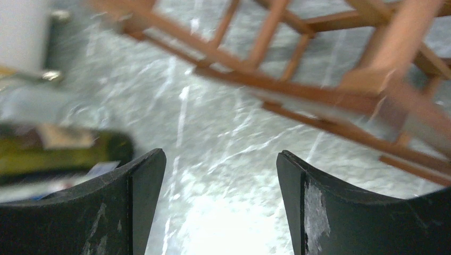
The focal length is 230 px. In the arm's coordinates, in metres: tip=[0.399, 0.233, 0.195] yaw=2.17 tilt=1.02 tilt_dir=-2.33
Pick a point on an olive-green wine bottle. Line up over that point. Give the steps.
Olive-green wine bottle: pixel (41, 148)
Where the gripper would land: (269, 153)
Gap right in the picture ≈ -0.229 m
Gap up in the picture ≈ 0.005 m
Picture right, in the arm's axes = (cos(yaw), sin(yaw)) = (cos(2.17), sin(2.17)) = (-0.564, 0.826)
Picture up, in the arm's axes = (-sin(yaw), cos(yaw)) = (-0.826, -0.564)
Move = gap right × picture right + gap up × picture up = -0.229 × (-0.564, 0.826) + 0.005 × (-0.826, -0.564) = (0.125, -0.192) m
Goal = tip + move = (0.399, 0.233) + (0.125, -0.192) = (0.524, 0.041) m
Distance to move = √(0.125² + (-0.192)²) = 0.229 m
Lined up to begin with (within 0.02 m)? 0.229 ≥ 0.02, so no
